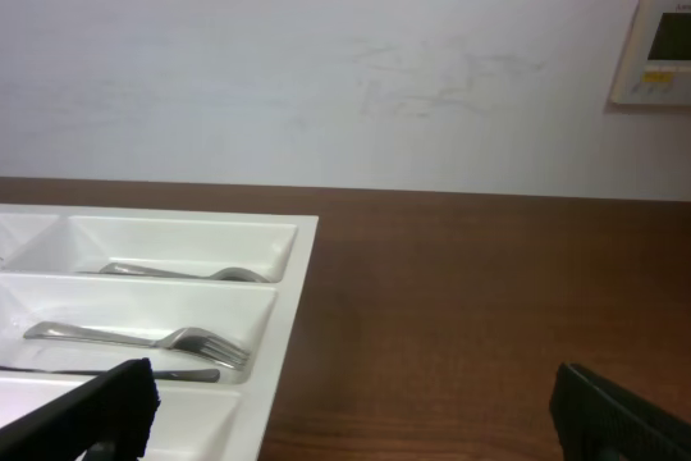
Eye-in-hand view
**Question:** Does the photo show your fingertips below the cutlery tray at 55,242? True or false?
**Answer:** True

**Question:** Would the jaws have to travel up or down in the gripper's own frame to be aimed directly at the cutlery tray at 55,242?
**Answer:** Down

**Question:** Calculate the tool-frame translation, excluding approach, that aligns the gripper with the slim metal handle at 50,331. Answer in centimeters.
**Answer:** Left by 24.6 centimeters, down by 14.5 centimeters

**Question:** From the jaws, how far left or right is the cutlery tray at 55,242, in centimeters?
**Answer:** Left by 29.1 centimeters

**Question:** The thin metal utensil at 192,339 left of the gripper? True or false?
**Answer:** True

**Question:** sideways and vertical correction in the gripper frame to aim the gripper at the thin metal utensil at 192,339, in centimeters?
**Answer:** Left by 12.5 centimeters, down by 14.4 centimeters

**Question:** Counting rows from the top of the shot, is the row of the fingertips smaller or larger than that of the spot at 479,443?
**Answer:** Smaller

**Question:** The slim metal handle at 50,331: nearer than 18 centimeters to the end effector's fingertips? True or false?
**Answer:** False

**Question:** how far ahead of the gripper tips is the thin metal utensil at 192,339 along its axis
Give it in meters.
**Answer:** 0.188 meters

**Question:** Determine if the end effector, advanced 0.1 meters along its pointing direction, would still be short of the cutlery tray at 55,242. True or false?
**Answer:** True

